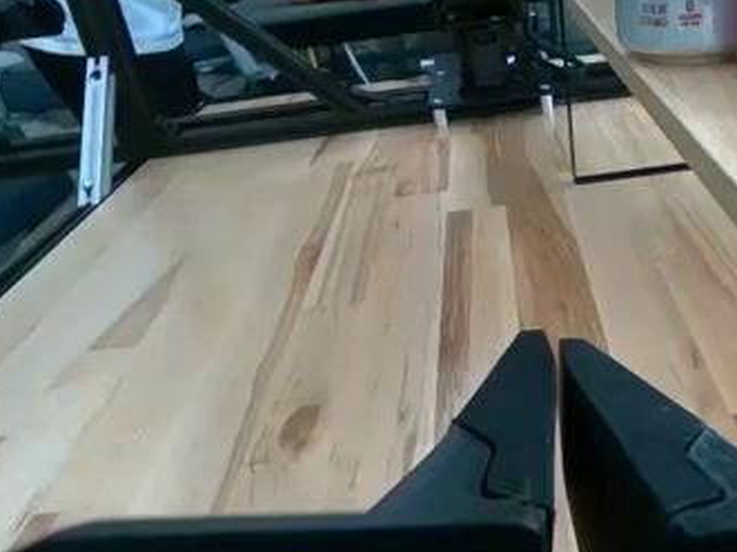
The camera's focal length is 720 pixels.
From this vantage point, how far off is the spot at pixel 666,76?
10.0 in
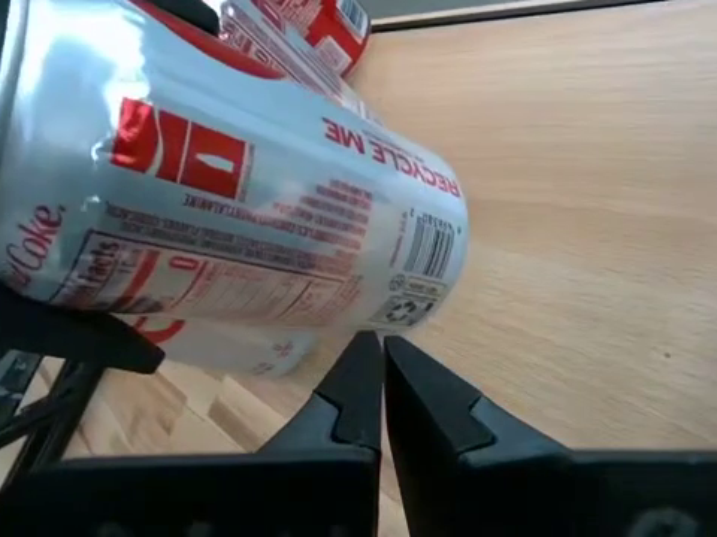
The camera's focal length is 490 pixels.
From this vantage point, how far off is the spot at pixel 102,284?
3.6 in
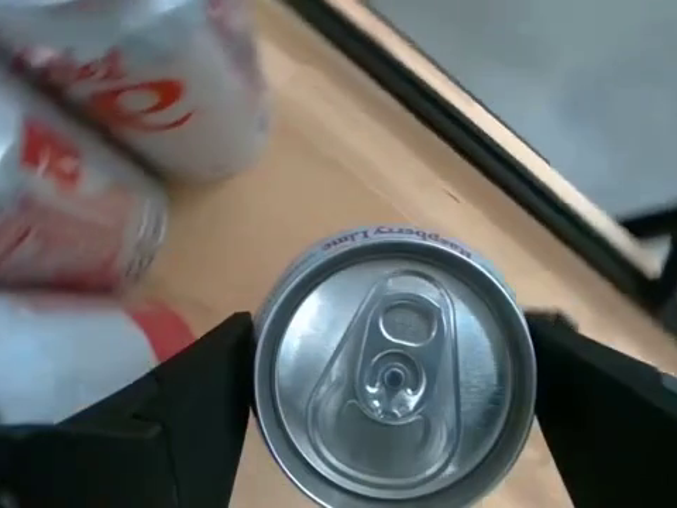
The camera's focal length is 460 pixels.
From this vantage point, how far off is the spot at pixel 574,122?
46.9 in
